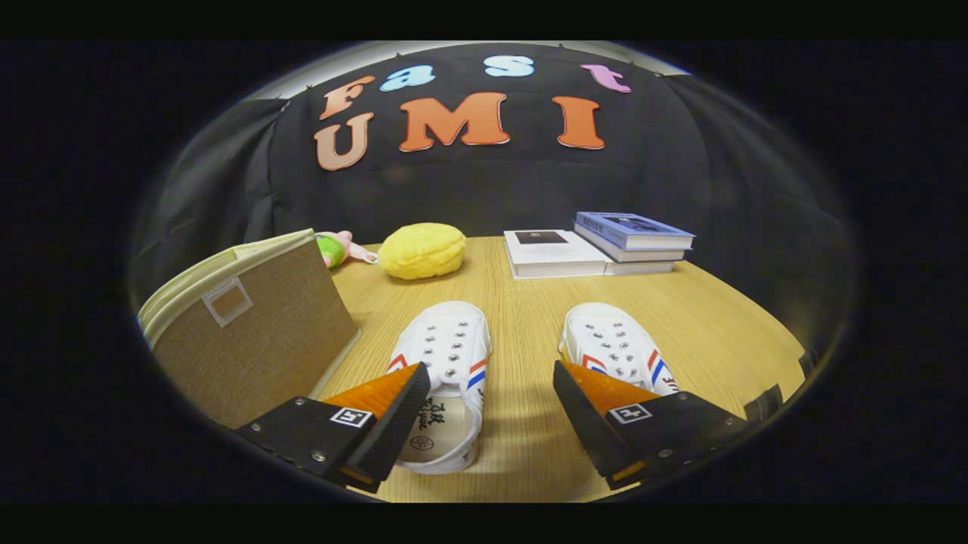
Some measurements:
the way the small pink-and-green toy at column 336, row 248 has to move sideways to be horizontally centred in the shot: right.
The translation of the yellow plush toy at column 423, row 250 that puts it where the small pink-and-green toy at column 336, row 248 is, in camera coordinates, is 24.7 centimeters left, 3.1 centimeters up and 9.8 centimeters forward.
